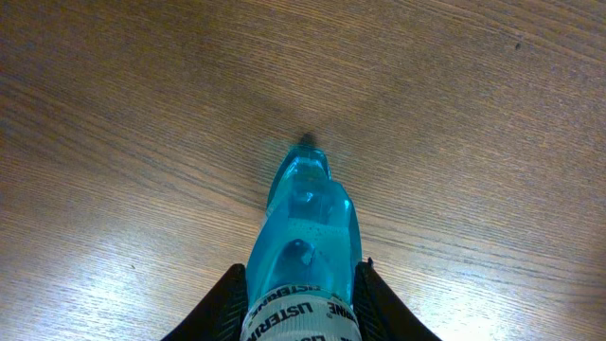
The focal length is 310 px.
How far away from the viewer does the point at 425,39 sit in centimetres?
20.3

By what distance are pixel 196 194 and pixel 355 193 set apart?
11.8 centimetres

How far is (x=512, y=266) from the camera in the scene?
0.23 m

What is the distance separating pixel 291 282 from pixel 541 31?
0.23 m

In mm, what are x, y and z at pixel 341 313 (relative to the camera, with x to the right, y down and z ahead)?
(9, 34, 74)

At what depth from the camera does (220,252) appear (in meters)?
0.24

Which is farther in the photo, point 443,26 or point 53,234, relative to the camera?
point 53,234

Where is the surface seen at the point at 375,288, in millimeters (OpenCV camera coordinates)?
(18, 29, 76)

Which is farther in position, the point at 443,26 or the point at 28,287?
the point at 28,287

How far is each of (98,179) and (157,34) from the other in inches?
4.53

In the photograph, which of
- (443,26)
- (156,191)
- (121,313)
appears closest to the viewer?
(443,26)

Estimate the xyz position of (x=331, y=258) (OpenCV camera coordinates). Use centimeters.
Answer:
(0.8, 2.5, 9.0)

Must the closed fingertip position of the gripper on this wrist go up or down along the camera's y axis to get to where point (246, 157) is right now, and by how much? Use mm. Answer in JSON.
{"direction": "up", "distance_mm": 44}

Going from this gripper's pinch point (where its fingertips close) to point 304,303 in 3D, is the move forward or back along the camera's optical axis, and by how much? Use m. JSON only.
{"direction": "back", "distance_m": 0.022}

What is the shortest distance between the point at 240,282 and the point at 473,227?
0.673 ft

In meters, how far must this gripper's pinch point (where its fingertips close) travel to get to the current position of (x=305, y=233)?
0.01

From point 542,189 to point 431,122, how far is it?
97 mm

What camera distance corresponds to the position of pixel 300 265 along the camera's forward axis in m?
0.09

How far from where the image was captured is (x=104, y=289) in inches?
9.71

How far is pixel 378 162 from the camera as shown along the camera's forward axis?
0.22m

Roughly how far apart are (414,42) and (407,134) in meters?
0.06

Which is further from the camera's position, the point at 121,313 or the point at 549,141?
the point at 121,313

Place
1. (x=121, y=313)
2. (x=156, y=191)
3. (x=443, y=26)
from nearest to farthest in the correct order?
(x=443, y=26), (x=156, y=191), (x=121, y=313)

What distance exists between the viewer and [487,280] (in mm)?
236

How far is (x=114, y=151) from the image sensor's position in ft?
0.73

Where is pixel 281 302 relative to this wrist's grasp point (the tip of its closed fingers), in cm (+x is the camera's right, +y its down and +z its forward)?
(-0.4, -0.2, -2.1)

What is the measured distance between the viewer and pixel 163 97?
0.21 m
